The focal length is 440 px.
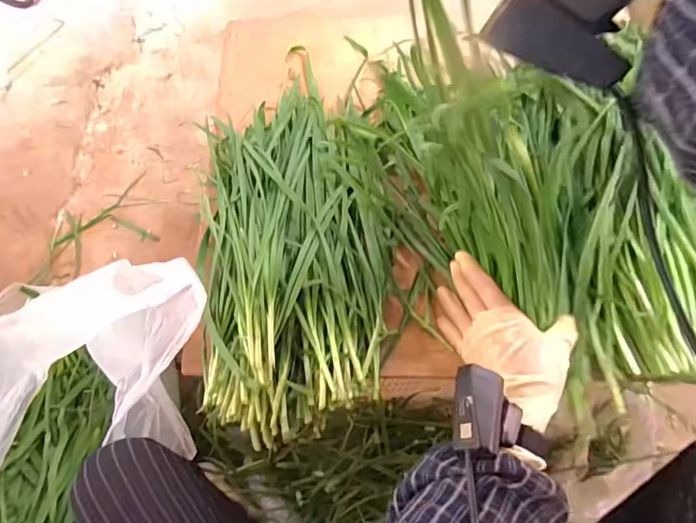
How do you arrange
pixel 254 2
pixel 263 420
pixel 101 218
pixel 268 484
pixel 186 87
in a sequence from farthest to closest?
pixel 254 2, pixel 186 87, pixel 101 218, pixel 268 484, pixel 263 420

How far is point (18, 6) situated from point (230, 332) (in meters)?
1.44

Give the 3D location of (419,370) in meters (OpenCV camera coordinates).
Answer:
(0.077, 0.121, 0.504)

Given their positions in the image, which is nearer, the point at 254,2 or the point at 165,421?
the point at 165,421

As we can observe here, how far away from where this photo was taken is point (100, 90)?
114.4 centimetres

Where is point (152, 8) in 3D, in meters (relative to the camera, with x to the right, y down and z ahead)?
(-0.614, -0.792, 1.282)

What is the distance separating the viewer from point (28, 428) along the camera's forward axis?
619 mm

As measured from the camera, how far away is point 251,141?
564 millimetres

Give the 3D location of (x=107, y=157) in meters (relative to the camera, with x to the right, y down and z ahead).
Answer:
(-0.631, -0.271, 1.065)

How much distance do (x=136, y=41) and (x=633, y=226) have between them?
4.414ft

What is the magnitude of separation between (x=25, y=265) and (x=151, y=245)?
282mm

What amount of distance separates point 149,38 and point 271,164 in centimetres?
103.5

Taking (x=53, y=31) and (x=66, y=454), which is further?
(x=53, y=31)

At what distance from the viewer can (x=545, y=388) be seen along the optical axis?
1.342 feet

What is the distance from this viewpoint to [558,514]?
1.102 ft

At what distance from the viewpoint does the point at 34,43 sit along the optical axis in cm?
116.1

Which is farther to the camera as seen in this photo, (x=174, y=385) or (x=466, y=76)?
(x=174, y=385)

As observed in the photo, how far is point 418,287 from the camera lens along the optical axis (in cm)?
54.1

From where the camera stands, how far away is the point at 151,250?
0.98m

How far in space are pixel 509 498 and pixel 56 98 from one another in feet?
4.42

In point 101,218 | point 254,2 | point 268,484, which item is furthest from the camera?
point 254,2

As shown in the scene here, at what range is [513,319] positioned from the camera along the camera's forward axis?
0.44m

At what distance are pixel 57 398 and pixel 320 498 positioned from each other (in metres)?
0.44
